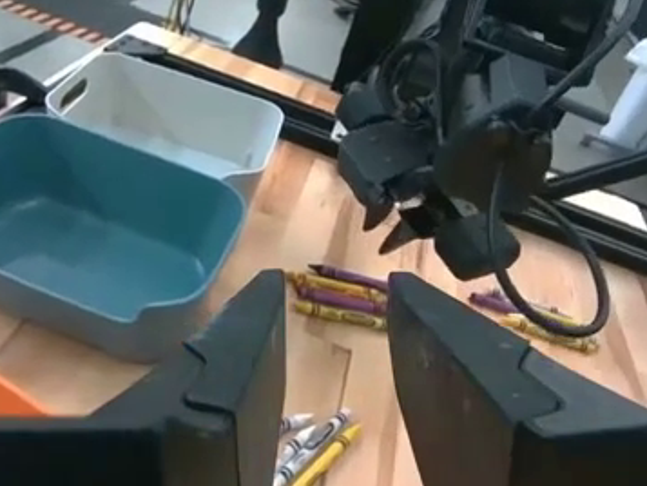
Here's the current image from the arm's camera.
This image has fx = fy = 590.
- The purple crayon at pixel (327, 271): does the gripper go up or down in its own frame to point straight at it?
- Down
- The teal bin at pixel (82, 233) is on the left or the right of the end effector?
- Left
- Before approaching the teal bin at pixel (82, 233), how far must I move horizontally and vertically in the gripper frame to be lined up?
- Left: 7.1 in; down: 5.5 in
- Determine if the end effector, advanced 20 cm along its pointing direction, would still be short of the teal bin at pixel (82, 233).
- Yes
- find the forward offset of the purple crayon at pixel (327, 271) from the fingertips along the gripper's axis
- ~14.9 in
